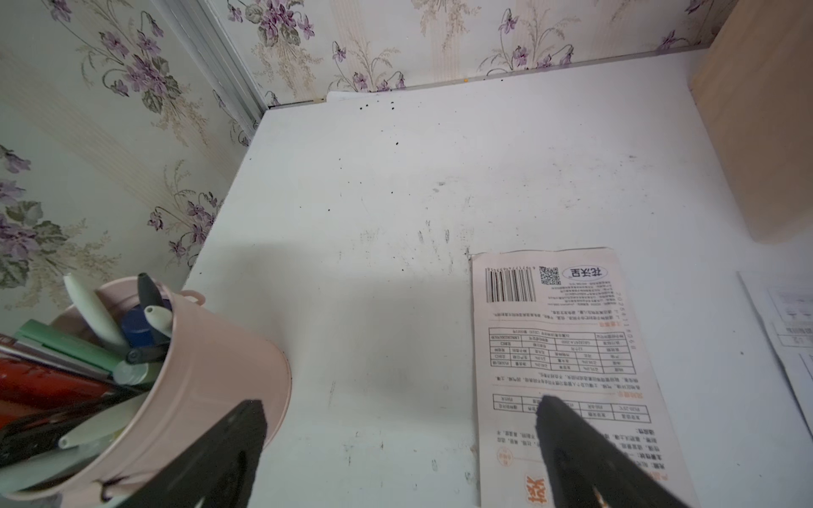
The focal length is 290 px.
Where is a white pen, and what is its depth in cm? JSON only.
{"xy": [159, 316], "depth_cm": 13.5}
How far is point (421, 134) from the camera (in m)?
0.355
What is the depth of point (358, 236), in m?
0.292
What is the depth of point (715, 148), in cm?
26.0
